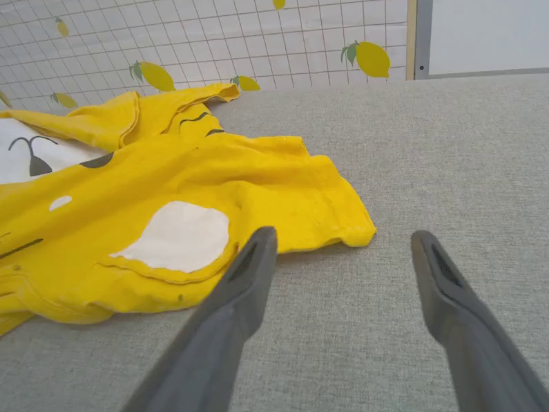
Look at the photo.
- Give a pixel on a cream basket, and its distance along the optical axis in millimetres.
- No cream basket in view, so I can't say.
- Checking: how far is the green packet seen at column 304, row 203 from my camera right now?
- No green packet in view, so I can't say.
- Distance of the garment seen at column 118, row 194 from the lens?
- 250 mm
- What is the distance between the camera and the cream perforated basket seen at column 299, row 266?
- I can't see the cream perforated basket here.
